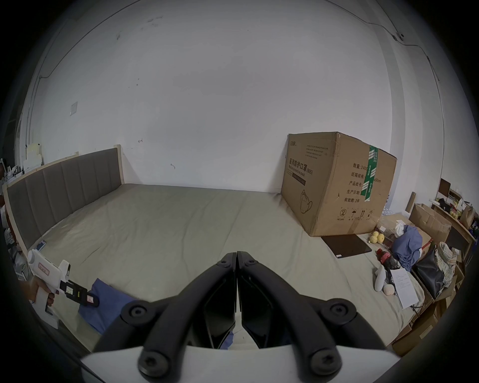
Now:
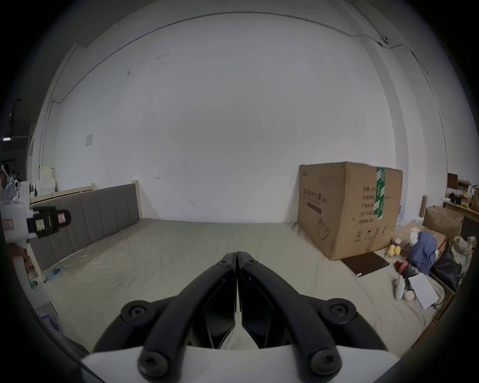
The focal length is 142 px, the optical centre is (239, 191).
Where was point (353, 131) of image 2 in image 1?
[350, 110]
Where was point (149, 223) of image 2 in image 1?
[129, 188]
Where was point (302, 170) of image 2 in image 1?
[291, 139]
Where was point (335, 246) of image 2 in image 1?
[317, 221]
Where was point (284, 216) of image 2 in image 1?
[268, 185]
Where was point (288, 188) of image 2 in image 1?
[274, 157]
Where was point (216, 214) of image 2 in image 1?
[197, 179]
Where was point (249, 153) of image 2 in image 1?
[235, 117]
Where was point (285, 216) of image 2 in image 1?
[268, 185]
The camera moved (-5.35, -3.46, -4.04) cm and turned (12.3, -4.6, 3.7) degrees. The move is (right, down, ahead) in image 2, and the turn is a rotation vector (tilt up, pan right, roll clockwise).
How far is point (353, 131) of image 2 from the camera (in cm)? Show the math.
Match in image 1: (350, 110)
Lens distortion: too large to triangulate
Depth ~ 102.3 cm
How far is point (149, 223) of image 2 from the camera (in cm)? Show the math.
Match in image 1: (129, 188)
Lens distortion: too large to triangulate
Depth ~ 108.5 cm
